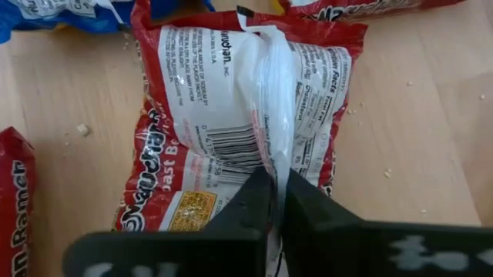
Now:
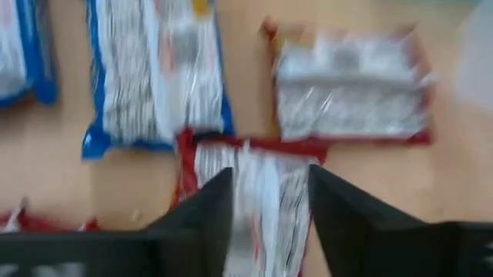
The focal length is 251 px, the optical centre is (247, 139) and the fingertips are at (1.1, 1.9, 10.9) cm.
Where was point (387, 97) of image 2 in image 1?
out of view
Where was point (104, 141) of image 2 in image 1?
[10, 13]
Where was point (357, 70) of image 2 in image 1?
out of view
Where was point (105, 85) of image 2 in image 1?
out of view
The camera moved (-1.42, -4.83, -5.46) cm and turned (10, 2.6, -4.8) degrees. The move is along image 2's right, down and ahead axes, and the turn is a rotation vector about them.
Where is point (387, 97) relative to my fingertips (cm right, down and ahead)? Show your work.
Match in image 1: out of view, so can't triangulate
Depth by eye ≈ 19.8 cm
Right of the camera ≈ 11.2 cm
Down from the camera ≈ -3.4 cm
From the fingertips = (right, down, depth) − fingertips = (11.2, -3.4, 19.8) − (1.1, 1.9, 10.9) = (10.1, -5.3, 8.9) cm
Would closing now pinch that exact spot? no
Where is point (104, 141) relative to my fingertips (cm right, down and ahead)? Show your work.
Match in image 1: (10, 13)
Lens distortion: small
With the camera's turn undone = (10, 13) rotated by (-10, -2.6, 4.8) degrees = (16, 41)
Shift in y = 41 − 141 = -100 px
Pixels from centre = 41 − 139 = -98 px
Depth = (focal length × move down − pixels from centre × move ahead) / shift = (251 × (-4.83) − (-98) × (-5.46)) / (-100) = (-1212.33 − 535.08) / (-100) = -1747.41 / (-100) = 17.5 cm
Right of the camera = (x − centre x) × depth / focal length = (104 − 247) × 17.5 / 251 = -10.0 cm
Down from the camera = (y − centre y) × depth / focal length = (141 − 139) × 17.5 / 251 = 0.1 cm
From the fingertips = (right, down, depth) − fingertips = (-10.0, 0.1, 17.5) − (1.1, 1.9, 10.9) = (-11.1, -1.8, 6.6) cm
Would closing now pinch that exact spot? no
